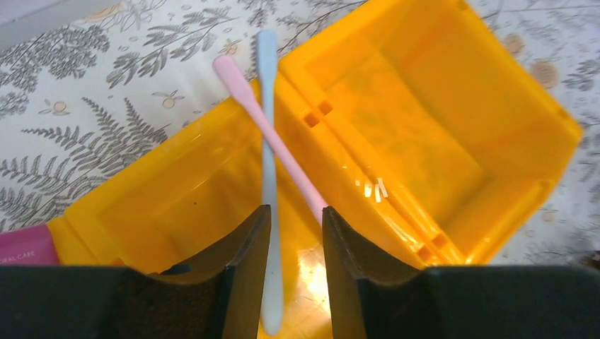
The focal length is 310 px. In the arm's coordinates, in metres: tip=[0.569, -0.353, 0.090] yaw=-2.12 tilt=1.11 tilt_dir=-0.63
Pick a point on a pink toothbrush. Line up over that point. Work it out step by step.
Pink toothbrush: at (226, 67)
Spot straight below the gripper: (283, 221)
Offset right in the image ≈ -0.039 m
Offset up in the image ≈ 0.073 m
Image right, in the arm's axes = (cos(yaw), sin(yaw)) = (cos(-2.12), sin(-2.12)) = (-0.522, -0.853)
Image up, in the arm's axes = (-sin(yaw), cos(yaw)) = (0.853, -0.522)
Move = offset right * image right + offset up * image up = -0.039 * (-0.522, -0.853) + 0.073 * (0.853, -0.522) = (0.083, -0.005) m
New position = tip + move = (0.569, -0.353) + (0.083, -0.005) = (0.652, -0.358) m
Distance to move = sqrt(0.083^2 + (-0.005)^2) = 0.083 m
Already lined up (within 0.02 m)? 0.083 >= 0.02, so no
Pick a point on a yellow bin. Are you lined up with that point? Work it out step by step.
Yellow bin: at (430, 138)
Spot straight below the gripper: (283, 221)
Offset right in the image ≈ 0.120 m
Offset up in the image ≈ 0.069 m
Image right, in the arm's axes = (cos(yaw), sin(yaw)) = (cos(-2.12), sin(-2.12)) = (-0.522, -0.853)
Image up, in the arm's axes = (-sin(yaw), cos(yaw)) = (0.853, -0.522)
Move = offset right * image right + offset up * image up = 0.120 * (-0.522, -0.853) + 0.069 * (0.853, -0.522) = (-0.004, -0.138) m
New position = tip + move = (0.569, -0.353) + (-0.004, -0.138) = (0.565, -0.491) m
Distance to move = sqrt((-0.004)^2 + (-0.138)^2) = 0.138 m
Lined up (within 0.02 m)? 0.138 >= 0.02, so no
